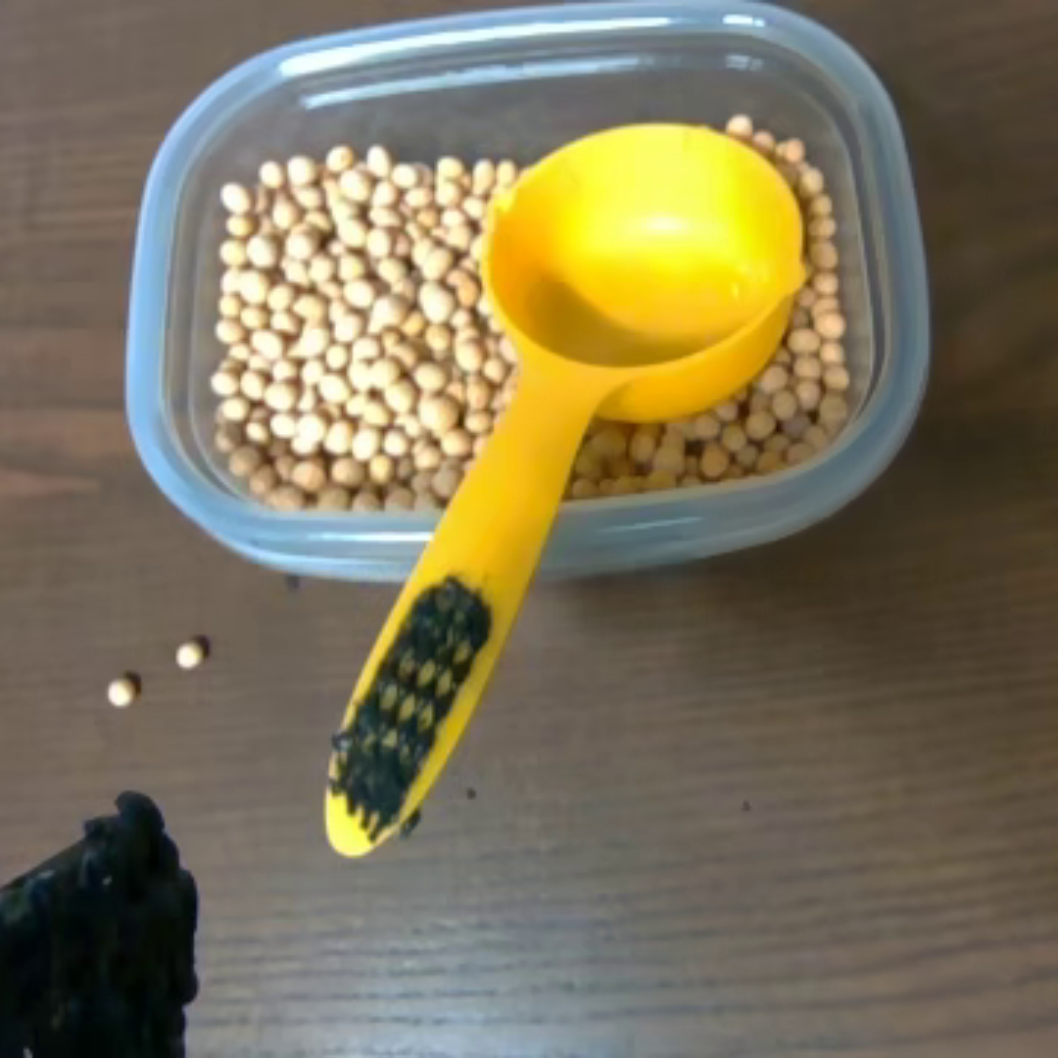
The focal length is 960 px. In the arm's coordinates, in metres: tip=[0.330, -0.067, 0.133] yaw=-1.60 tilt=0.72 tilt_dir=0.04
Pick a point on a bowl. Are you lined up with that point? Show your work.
Bowl: at (501, 83)
Spot straight below the gripper: (662, 836)
Offset right in the image ≈ -0.033 m
Offset up in the image ≈ 0.161 m
Image right, in the arm's axes = (cos(yaw), sin(yaw)) = (cos(-1.60), sin(-1.60)) = (-0.029, -1.000)
Image up, in the arm's axes = (-sin(yaw), cos(yaw)) = (1.000, -0.029)
Move = offset right × image right + offset up × image up = -0.033 × (-0.029, -1.000) + 0.161 × (1.000, -0.029) = (0.162, 0.028) m
New position = tip + move = (0.330, -0.067) + (0.162, 0.028) = (0.492, -0.039) m
Distance to move = √(0.162² + 0.028²) = 0.164 m
Lined up (within 0.02 m)? 0.164 ≥ 0.02, so no
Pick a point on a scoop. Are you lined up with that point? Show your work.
Scoop: at (645, 245)
Spot straight below the gripper: (662, 836)
Offset right in the image ≈ -0.002 m
Offset up in the image ≈ 0.128 m
Image right, in the arm's axes = (cos(yaw), sin(yaw)) = (cos(-1.60), sin(-1.60)) = (-0.029, -1.000)
Image up, in the arm's axes = (-sin(yaw), cos(yaw)) = (1.000, -0.029)
Move = offset right × image right + offset up × image up = -0.002 × (-0.029, -1.000) + 0.128 × (1.000, -0.029) = (0.128, -0.002) m
New position = tip + move = (0.330, -0.067) + (0.128, -0.002) = (0.458, -0.069) m
Distance to move = √(0.128² + (-0.002)²) = 0.128 m
Lined up (within 0.02 m)? 0.128 ≥ 0.02, so no
